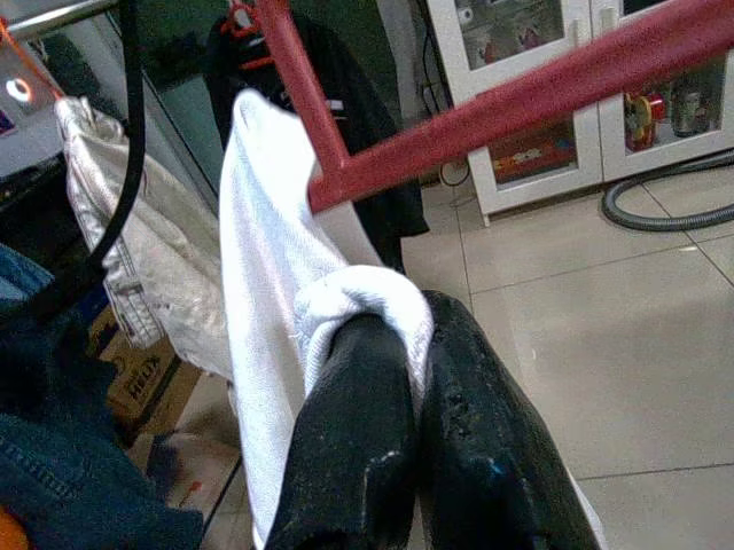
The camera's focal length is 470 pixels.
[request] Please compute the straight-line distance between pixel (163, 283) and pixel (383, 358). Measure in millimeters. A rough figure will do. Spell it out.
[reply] Five hundred eighty-eight millimetres
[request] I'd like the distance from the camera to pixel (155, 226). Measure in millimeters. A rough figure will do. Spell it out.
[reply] Six hundred twenty-seven millimetres
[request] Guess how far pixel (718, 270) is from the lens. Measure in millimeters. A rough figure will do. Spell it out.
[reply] One thousand thirteen millimetres
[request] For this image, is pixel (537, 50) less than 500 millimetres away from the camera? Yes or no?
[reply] No
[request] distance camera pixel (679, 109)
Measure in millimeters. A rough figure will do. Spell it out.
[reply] One thousand two hundred seventy-eight millimetres
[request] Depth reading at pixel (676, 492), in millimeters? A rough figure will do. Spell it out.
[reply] Seven hundred sixty-one millimetres
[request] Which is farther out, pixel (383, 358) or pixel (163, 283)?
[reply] Pixel (163, 283)
